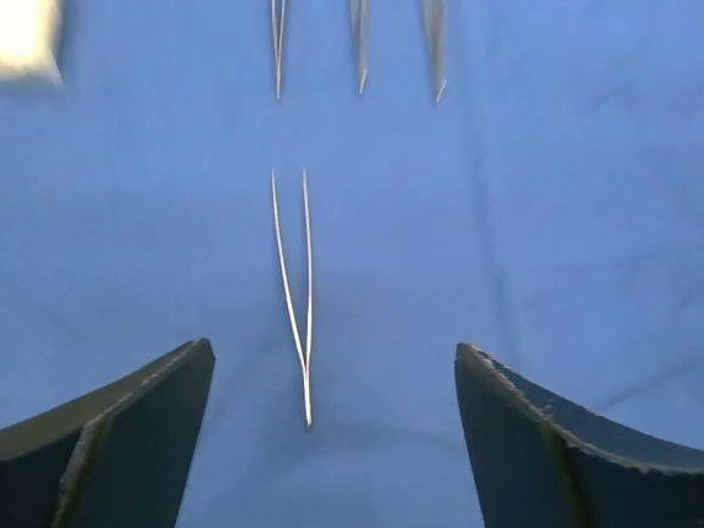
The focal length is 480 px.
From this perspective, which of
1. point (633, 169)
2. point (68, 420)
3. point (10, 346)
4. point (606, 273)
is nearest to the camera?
point (68, 420)

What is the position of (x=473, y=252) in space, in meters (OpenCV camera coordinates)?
(0.070, -0.006, 0.276)

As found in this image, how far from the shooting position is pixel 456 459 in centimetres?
24.0

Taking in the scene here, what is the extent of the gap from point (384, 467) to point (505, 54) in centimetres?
27.1

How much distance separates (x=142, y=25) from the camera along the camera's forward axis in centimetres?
28.6

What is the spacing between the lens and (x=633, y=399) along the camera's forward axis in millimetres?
265

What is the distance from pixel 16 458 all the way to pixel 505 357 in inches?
9.29

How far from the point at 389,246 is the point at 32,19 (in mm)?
221

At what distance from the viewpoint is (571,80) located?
0.325 metres

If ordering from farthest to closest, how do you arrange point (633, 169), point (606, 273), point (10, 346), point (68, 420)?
point (633, 169) > point (606, 273) > point (10, 346) > point (68, 420)

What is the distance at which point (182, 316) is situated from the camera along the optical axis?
24.1cm

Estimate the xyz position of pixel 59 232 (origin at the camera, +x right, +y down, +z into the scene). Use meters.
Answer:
(-0.148, -0.016, 0.243)

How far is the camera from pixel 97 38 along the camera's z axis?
279mm

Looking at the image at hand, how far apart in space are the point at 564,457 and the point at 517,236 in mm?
225

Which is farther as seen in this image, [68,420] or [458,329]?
[458,329]

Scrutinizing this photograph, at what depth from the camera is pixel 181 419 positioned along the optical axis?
4.85 inches

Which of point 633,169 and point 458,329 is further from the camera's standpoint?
point 633,169

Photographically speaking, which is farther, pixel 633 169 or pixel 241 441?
pixel 633 169

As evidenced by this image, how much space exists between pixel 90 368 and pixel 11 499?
0.184 m

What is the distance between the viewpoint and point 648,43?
1.138ft

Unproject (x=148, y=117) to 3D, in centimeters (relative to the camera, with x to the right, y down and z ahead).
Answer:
(-11.3, -8.1, 26.9)

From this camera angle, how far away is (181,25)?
290mm

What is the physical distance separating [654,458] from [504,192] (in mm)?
243
